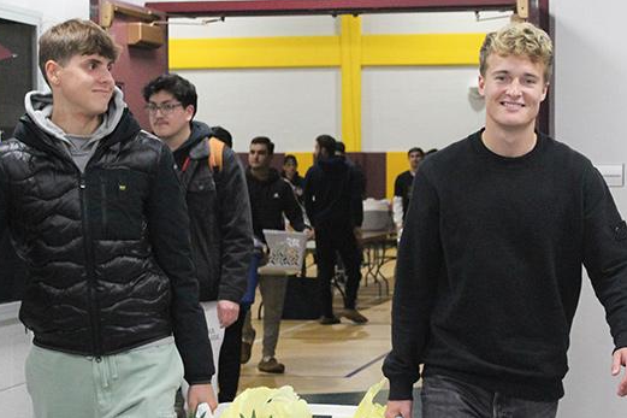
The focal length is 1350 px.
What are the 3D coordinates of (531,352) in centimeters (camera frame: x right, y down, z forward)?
(50, 33, 311)

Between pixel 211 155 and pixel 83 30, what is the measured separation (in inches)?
71.6

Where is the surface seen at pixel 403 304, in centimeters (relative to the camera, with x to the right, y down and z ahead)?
(22, 23, 322)

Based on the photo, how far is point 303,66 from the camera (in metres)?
17.9

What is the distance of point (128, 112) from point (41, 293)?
48cm

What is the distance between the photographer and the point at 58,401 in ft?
10.3

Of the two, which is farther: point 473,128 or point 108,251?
point 473,128

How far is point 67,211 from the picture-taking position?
3.11 meters

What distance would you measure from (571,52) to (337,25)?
12.4m

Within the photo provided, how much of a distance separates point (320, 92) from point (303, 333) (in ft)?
23.4

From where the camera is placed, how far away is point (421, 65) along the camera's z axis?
17737mm

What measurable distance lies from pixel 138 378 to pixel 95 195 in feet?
1.43

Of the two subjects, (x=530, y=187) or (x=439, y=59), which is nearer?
(x=530, y=187)

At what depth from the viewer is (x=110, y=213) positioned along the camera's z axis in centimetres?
314

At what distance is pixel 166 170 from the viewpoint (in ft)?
10.8

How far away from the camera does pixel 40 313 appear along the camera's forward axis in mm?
3151

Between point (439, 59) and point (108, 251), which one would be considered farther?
point (439, 59)

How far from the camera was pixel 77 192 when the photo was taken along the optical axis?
312 cm

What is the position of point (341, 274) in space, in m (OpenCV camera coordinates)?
(0.28, 0.65, 13.52)

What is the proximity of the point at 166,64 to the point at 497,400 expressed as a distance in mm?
3422

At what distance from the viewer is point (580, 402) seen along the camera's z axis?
5.62m
